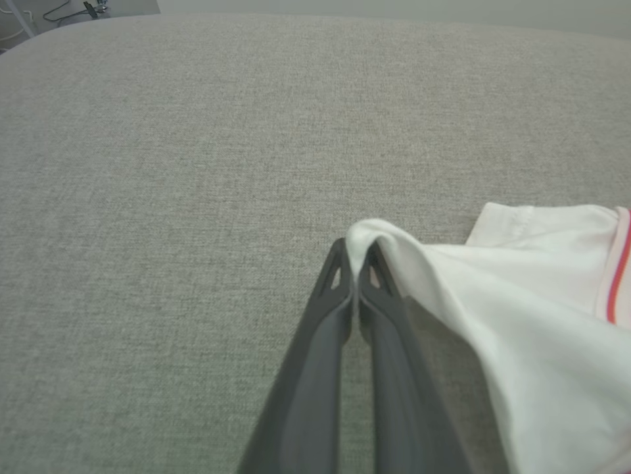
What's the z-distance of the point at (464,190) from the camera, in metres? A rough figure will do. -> 0.15m or so.
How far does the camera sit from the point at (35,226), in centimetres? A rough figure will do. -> The camera is 15cm from the point at (35,226).
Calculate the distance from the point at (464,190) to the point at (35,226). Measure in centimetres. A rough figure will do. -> About 20cm apart.
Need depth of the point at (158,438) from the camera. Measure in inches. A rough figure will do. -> Estimated at 4in.
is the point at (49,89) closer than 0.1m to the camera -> No
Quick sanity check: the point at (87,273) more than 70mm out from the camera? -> Yes
